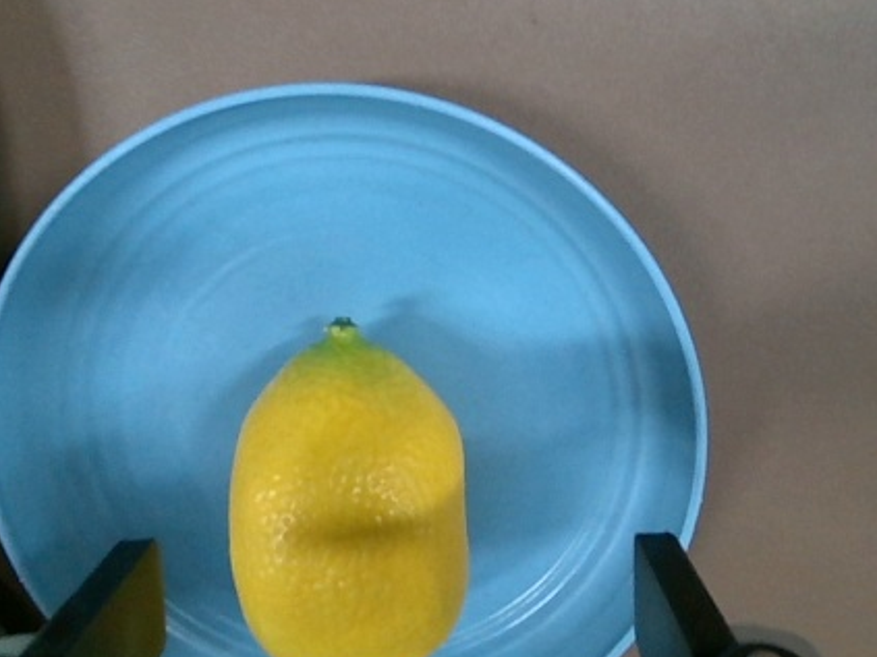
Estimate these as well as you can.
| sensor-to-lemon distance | 7 inches. |
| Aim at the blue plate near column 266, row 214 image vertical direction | Up. |
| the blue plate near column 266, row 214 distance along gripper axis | 2 inches. |
